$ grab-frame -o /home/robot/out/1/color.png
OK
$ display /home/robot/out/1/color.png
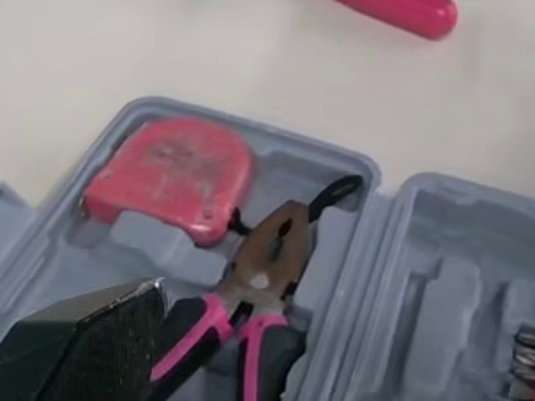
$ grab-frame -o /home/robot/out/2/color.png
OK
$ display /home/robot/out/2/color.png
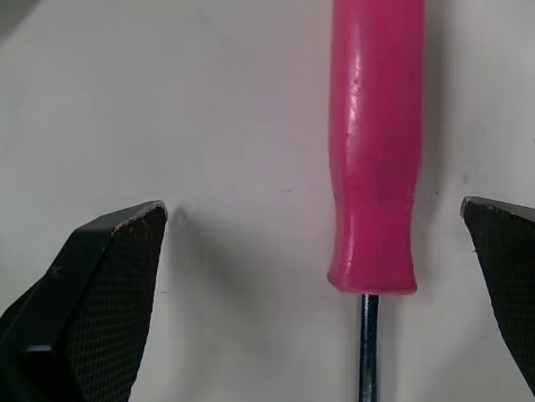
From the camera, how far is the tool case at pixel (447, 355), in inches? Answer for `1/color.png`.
9.6 inches
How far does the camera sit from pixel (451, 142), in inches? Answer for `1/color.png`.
13.4 inches
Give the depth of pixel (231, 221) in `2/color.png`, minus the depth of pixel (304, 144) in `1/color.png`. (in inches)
-8.0 inches
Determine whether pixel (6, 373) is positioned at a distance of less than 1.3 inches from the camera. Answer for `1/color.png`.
no
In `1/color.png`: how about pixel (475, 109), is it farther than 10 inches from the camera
yes
